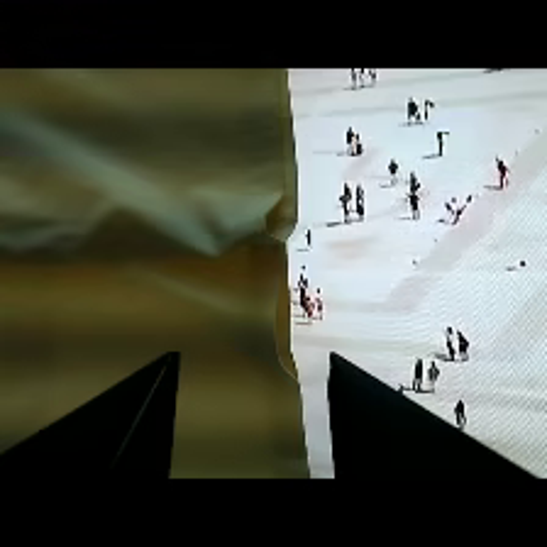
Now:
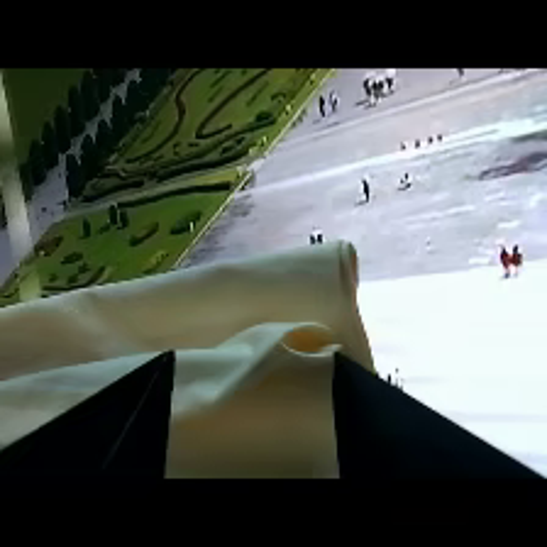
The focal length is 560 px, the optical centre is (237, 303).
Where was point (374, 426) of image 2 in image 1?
on the gripper
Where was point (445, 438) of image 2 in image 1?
on the gripper
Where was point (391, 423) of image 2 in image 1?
on the gripper
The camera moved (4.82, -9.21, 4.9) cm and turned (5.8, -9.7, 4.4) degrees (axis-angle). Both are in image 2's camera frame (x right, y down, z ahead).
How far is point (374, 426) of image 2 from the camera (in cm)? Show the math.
Same point in image 1: it moves with the camera, so can't triangulate
Depth ≈ 12.7 cm
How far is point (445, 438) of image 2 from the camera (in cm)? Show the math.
Same point in image 1: it moves with the camera, so can't triangulate
Depth ≈ 11.2 cm
